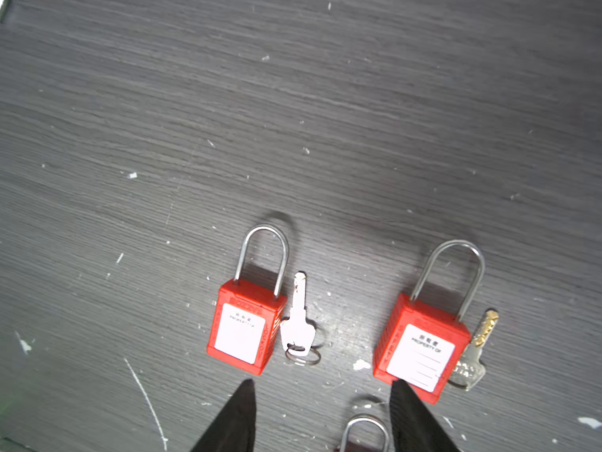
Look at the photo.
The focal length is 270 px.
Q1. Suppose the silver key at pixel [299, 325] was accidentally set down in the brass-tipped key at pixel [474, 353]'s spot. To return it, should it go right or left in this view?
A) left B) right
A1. A

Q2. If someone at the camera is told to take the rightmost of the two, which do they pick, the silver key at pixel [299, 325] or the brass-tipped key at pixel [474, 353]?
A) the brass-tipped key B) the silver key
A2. A

